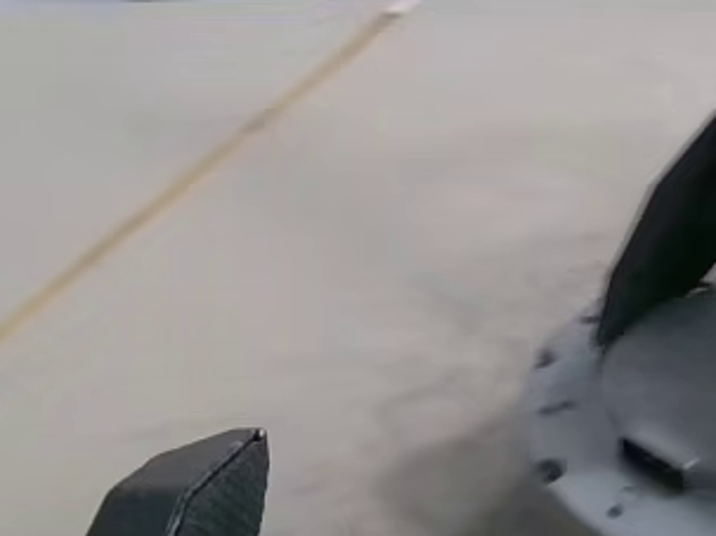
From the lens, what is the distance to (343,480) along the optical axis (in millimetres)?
242

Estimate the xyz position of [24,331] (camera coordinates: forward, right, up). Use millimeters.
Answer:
(345, -121, -24)

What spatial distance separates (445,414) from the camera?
10.11 inches

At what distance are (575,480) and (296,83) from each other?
369 mm

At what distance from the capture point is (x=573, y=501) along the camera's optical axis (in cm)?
18.6

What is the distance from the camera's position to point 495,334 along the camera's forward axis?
0.285 meters

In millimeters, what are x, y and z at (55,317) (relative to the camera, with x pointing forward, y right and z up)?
(349, -111, -19)

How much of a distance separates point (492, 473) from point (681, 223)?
0.077m

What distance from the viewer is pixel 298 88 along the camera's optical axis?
1.682ft

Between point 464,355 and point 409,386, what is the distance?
0.020m

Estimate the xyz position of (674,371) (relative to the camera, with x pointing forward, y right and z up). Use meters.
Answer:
(0.200, 0.070, -0.023)

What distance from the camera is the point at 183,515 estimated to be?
0.075 m

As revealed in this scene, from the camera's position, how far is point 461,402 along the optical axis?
25.9cm

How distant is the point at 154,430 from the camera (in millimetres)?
277

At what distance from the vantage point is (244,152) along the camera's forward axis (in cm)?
44.5
